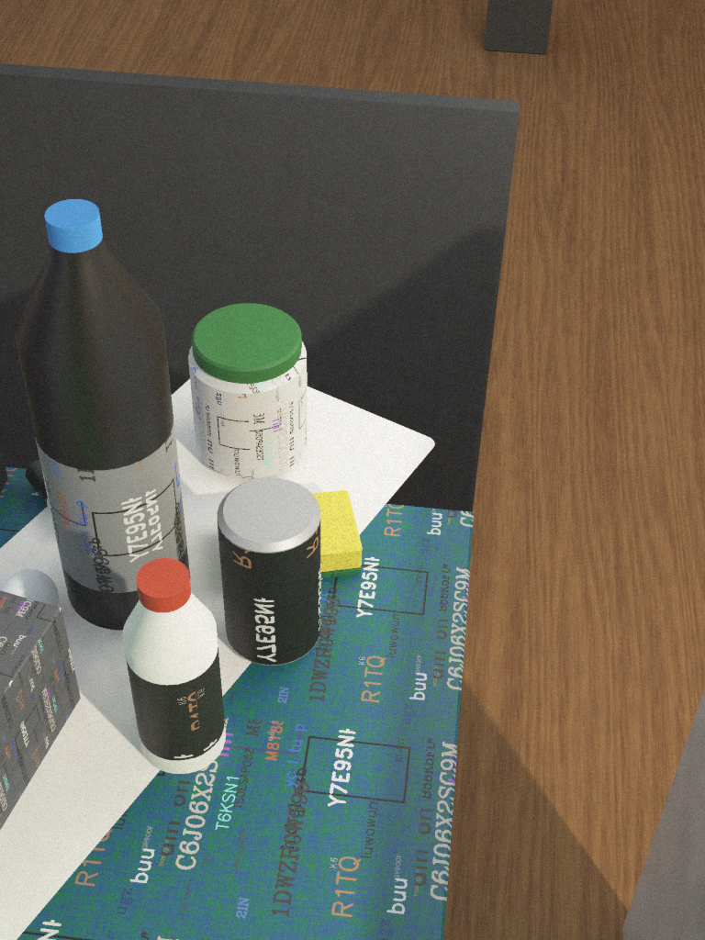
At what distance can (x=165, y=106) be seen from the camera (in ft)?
3.835

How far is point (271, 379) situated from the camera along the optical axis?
94.7 centimetres

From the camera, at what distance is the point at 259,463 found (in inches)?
39.08

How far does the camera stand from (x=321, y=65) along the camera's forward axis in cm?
288.5

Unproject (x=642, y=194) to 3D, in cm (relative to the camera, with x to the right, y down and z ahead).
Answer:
(56.7, -54.0, 252.0)

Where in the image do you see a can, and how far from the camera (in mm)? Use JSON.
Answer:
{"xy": [271, 569], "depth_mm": 807}

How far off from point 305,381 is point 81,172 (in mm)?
396

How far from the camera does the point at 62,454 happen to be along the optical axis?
789 mm

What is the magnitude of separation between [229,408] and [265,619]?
0.186 metres

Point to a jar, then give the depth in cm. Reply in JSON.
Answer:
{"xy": [249, 390], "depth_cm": 94.3}

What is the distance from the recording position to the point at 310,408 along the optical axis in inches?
42.25

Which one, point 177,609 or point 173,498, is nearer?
point 177,609

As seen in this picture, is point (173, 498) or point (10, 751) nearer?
point (10, 751)

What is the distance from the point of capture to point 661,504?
6.243 feet

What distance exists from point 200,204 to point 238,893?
700 mm

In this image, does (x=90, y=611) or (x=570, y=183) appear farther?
(x=570, y=183)

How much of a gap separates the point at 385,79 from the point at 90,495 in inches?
87.80

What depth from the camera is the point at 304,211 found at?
1.229 m

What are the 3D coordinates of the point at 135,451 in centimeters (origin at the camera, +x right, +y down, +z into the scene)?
(-13.4, -1.2, 79.2)
